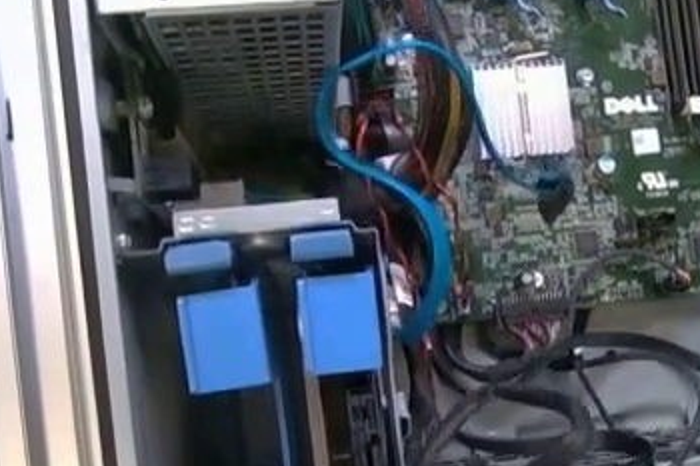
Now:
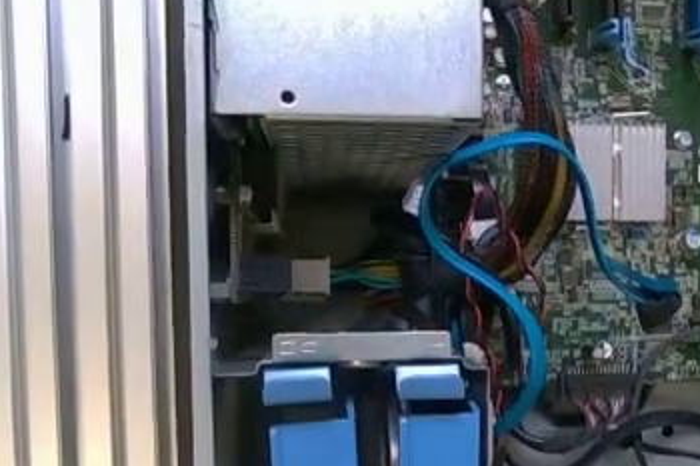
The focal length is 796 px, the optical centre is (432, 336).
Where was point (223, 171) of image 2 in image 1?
[119, 85]
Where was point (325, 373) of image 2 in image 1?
[224, 244]
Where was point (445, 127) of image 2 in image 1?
[311, 15]
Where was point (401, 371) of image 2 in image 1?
[294, 237]
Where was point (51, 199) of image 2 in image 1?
out of view
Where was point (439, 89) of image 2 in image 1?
out of view
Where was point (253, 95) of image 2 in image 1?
out of view
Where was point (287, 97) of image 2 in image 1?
out of view
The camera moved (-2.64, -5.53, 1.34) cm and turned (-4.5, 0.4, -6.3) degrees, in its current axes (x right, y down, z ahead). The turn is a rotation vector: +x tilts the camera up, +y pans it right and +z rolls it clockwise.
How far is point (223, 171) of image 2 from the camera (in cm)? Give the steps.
In image 1: (119, 85)
Lens distortion: small
Without the rotation = (119, 85) rotated by (4.5, -0.4, 6.3) degrees = (137, -21)
Shift in y = -21 − 171 = -192 px
Pixels from centre = -21 − 336 = -357 px
Depth = (focal length × move down − pixels from centre × move ahead) / shift = (796 × (-5.53) − (-357) × 1.34) / (-192) = (-4401.88 − (-478.38)) / (-192) = -3923.5 / (-192) = 20.4 cm
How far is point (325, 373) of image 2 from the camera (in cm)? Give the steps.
In image 1: (224, 244)
Lens distortion: small
Without the rotation = (224, 244) rotated by (4.5, -0.4, 6.3) degrees = (230, 157)
Shift in y = 157 − 373 = -216 px
Pixels from centre = 157 − 336 = -179 px
Depth = (focal length × move down − pixels from centre × move ahead) / shift = (796 × (-5.53) − (-179) × 1.34) / (-216) = (-4401.88 − (-239.86)) / (-216) = -4162.02 / (-216) = 19.3 cm
